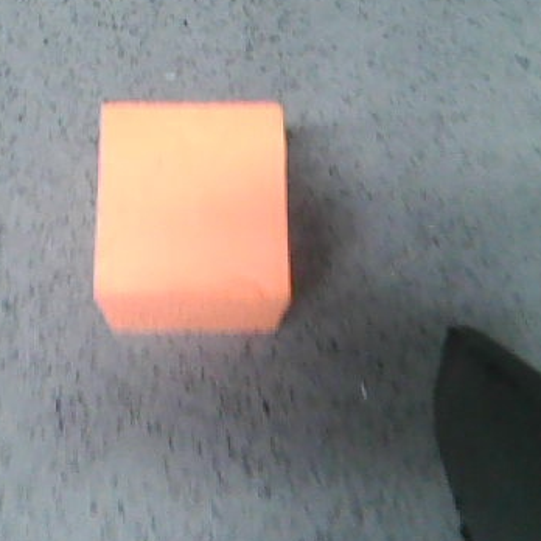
How far past the fingertips, in the pointing direction, is the orange cube? No need to be exact. Reply in plain English.
That'd be 13 cm.
